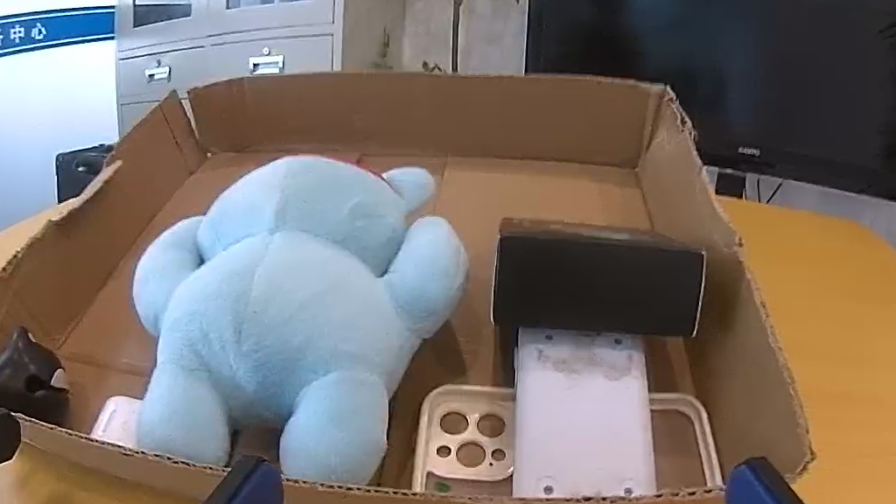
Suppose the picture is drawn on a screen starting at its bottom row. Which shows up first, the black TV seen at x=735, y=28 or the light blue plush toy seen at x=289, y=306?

the light blue plush toy

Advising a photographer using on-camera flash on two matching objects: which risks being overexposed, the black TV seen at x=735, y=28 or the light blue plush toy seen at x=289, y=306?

the light blue plush toy

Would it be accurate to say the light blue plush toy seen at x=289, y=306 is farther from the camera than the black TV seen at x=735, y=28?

no

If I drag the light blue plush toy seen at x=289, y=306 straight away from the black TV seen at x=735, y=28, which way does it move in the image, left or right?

left

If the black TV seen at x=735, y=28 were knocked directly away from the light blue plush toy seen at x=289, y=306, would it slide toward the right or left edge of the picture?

right

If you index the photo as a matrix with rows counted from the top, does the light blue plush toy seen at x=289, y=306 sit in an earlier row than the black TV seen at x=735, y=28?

no

